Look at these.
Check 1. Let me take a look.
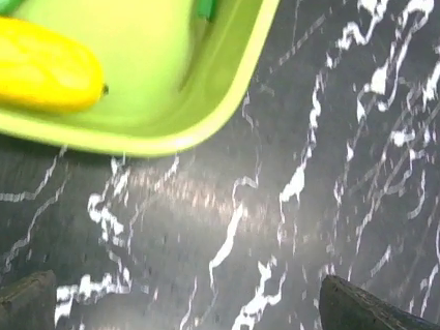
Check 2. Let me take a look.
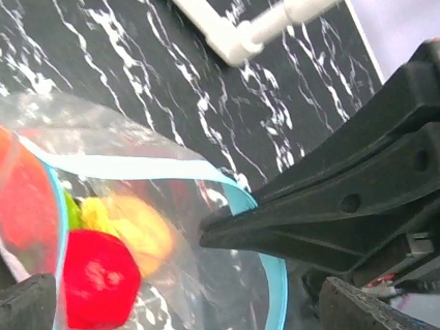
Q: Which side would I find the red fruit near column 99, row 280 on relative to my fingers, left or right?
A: For the red fruit near column 99, row 280, it's left.
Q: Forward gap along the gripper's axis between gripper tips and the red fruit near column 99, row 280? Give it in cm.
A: 7.9 centimetres more.
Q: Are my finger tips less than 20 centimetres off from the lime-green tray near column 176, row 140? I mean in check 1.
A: Yes
